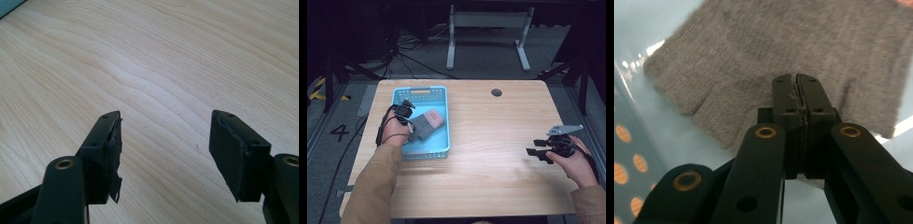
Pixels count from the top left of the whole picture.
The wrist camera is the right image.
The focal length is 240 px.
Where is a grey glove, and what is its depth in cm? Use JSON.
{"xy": [792, 33], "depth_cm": 13.2}
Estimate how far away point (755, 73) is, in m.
0.13
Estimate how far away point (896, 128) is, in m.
0.14
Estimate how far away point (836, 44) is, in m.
0.13
